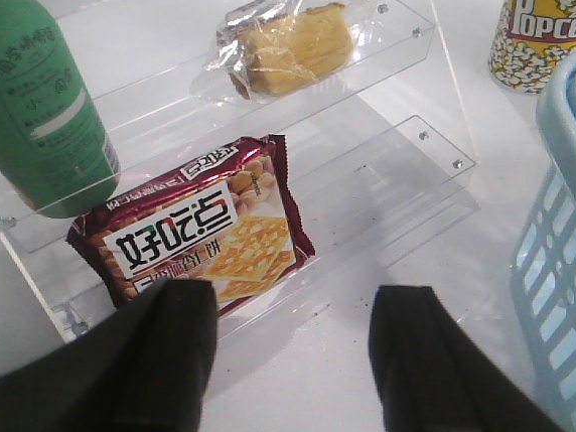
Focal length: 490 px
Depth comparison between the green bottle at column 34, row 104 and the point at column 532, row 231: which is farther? the point at column 532, row 231
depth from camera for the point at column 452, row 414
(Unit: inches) 3.0 in
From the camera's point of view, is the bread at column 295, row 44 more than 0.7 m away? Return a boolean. false
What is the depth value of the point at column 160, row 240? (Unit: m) 0.309 m
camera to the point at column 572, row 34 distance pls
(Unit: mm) 459 mm
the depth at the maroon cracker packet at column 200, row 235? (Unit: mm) 327 mm
